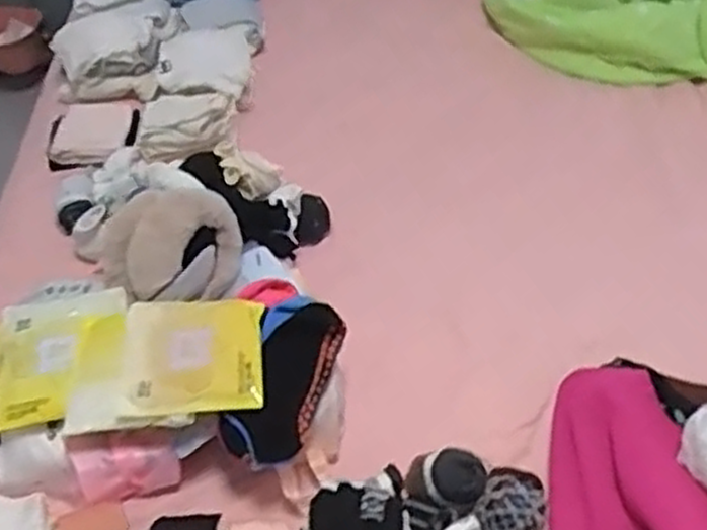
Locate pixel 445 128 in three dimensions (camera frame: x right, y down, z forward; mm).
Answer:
(134, -200, 1168)

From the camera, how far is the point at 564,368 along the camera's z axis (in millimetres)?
961

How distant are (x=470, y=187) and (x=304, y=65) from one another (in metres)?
0.377

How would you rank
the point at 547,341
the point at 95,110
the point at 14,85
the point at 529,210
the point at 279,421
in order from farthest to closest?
the point at 14,85, the point at 95,110, the point at 529,210, the point at 547,341, the point at 279,421

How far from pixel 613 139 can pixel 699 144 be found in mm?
138

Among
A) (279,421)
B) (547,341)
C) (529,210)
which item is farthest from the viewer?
(529,210)

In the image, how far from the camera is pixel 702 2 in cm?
128.9

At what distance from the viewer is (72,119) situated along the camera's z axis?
122.1cm

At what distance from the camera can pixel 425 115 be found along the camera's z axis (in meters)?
1.188

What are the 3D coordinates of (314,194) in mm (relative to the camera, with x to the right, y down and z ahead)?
(-54, -97, 1096)

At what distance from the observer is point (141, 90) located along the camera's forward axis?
123.2 cm

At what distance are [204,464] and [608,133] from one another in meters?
0.774

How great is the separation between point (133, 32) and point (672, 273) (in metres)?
0.892

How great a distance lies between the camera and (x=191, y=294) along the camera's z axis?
88.9cm

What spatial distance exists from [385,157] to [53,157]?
49.3 centimetres

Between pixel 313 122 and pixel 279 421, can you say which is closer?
pixel 279 421

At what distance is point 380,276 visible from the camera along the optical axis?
40.84 inches

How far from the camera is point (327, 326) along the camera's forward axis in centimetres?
86.2

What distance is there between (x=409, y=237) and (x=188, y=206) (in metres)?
0.323

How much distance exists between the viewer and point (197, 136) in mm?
1137

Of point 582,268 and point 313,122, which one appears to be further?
point 313,122

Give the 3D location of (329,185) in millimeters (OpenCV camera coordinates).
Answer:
(-34, -112, 1126)

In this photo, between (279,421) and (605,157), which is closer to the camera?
(279,421)
